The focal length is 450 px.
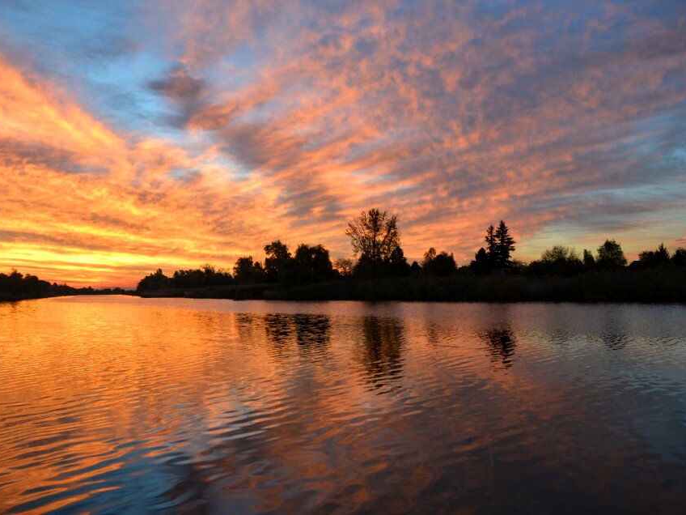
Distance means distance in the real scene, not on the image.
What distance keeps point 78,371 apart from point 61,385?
246 cm

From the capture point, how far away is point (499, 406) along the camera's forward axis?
10.1 metres

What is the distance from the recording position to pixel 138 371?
1553 cm

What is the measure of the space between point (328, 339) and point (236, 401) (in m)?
12.9

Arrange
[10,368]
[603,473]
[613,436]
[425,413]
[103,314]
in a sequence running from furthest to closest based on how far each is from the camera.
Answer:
[103,314], [10,368], [425,413], [613,436], [603,473]

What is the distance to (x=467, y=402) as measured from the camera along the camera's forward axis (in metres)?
10.6

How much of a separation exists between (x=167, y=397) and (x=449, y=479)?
8.06m

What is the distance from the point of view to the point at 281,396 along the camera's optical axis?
38.2 feet

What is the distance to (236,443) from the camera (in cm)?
813

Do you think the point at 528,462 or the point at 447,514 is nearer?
the point at 447,514

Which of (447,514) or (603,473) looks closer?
(447,514)

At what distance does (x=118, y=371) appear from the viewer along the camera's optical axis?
15.6 m

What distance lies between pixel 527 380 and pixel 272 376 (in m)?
7.64

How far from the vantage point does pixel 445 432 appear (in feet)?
27.8

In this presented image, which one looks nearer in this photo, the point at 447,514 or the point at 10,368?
the point at 447,514

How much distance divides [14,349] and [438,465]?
75.1 feet

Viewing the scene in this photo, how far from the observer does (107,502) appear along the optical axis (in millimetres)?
5844

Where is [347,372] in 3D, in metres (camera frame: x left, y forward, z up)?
(-0.15, 14.80, -3.79)

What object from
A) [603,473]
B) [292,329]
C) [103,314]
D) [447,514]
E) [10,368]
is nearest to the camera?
[447,514]

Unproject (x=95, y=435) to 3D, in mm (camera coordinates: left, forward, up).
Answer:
(4857, 8765, -3497)

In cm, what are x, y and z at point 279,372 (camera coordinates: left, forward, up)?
(211, 1487, -384)

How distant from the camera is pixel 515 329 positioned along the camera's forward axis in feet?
83.3

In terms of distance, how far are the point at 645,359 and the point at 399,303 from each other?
47.5m
